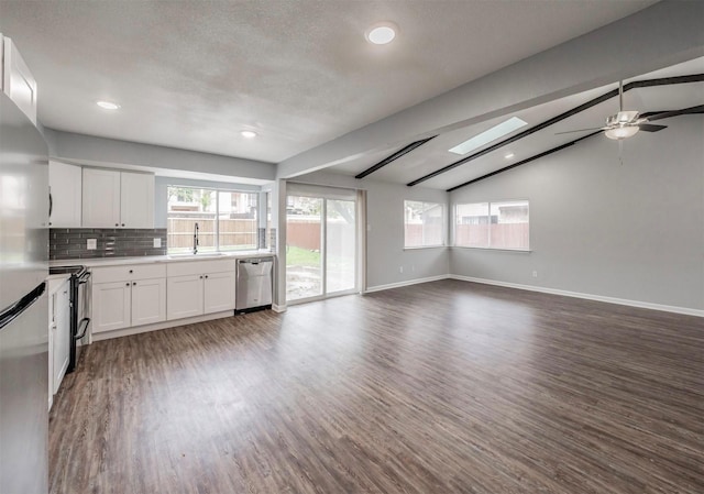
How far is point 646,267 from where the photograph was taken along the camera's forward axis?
537 centimetres

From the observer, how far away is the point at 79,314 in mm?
3506

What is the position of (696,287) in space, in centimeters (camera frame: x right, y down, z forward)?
(552, 65, 490)

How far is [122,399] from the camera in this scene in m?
2.47

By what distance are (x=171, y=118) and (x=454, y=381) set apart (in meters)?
3.77

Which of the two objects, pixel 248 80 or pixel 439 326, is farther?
pixel 439 326

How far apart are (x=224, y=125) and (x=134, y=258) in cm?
251

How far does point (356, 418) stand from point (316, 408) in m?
0.34

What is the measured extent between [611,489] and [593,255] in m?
5.56

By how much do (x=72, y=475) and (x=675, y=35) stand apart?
3948 mm

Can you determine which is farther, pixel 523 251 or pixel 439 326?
pixel 523 251

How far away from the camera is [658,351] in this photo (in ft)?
11.4

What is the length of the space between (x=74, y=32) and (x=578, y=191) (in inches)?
298

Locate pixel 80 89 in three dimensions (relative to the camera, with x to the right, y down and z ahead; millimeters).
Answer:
(-2213, -1284, 2500)

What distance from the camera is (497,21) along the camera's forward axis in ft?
5.58

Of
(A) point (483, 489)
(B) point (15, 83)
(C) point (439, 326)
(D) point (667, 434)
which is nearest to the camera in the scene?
(B) point (15, 83)

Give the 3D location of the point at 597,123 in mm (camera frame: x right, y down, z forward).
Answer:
(4053, -2031, 5051)

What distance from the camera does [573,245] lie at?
6227 millimetres

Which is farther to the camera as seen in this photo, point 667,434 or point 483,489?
point 667,434

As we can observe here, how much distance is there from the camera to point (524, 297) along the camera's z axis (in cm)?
618

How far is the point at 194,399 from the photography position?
8.14 feet

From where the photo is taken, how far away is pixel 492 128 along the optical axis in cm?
495

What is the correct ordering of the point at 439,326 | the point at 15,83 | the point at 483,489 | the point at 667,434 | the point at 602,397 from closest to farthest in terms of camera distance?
the point at 15,83, the point at 483,489, the point at 667,434, the point at 602,397, the point at 439,326
